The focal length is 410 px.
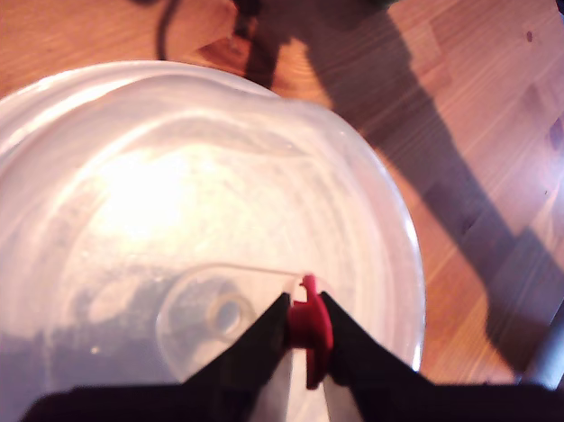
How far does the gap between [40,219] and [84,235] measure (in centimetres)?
1.5

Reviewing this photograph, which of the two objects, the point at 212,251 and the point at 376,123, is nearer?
the point at 212,251

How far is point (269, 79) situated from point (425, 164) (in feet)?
0.416

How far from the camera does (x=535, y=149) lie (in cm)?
35.6

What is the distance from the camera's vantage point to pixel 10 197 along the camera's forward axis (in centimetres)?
14.1

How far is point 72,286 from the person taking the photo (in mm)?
155

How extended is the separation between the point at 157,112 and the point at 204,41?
0.052 m

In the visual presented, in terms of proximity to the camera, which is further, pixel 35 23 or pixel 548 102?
pixel 548 102

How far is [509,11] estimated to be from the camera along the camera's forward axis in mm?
346

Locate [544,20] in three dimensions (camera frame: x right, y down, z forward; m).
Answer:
(0.247, -0.180, 0.380)

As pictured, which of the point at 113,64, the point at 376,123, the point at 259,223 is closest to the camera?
the point at 113,64

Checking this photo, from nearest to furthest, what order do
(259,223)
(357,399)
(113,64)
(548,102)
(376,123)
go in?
1. (357,399)
2. (113,64)
3. (259,223)
4. (376,123)
5. (548,102)

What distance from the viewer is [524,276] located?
1.100 feet

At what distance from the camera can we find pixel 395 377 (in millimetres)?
80

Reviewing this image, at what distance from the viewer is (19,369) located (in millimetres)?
143

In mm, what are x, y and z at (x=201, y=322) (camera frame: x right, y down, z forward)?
(-35, 49, 178)

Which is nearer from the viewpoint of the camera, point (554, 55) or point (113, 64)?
point (113, 64)

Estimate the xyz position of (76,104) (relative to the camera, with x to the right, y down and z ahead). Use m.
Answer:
(-0.075, -0.039, 0.152)

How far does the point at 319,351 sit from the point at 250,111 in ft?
0.404

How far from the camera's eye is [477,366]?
0.966 ft

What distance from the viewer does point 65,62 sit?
164 millimetres

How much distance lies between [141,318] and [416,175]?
0.634 ft

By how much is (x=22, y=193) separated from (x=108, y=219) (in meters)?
0.030
